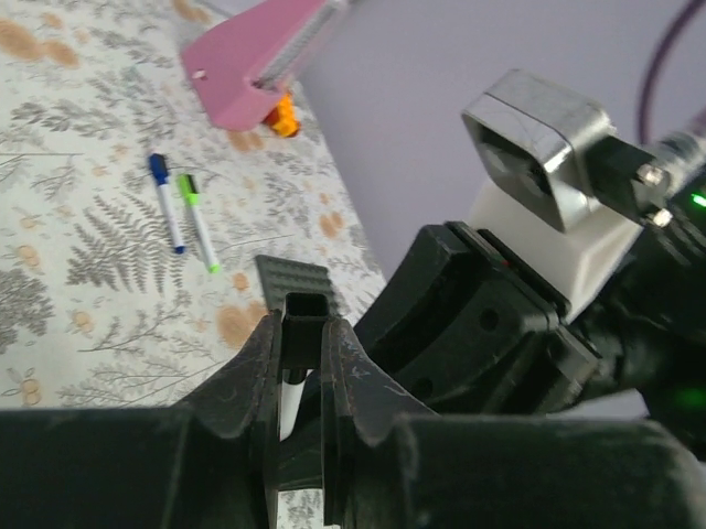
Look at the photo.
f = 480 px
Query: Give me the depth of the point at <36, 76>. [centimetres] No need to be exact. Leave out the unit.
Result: 38
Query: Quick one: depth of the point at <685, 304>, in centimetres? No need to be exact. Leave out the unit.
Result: 19
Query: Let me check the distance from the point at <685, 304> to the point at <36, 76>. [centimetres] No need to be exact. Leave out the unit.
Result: 47
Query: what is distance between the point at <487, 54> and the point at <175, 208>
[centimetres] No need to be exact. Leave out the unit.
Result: 54
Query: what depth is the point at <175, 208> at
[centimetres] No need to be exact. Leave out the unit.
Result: 46
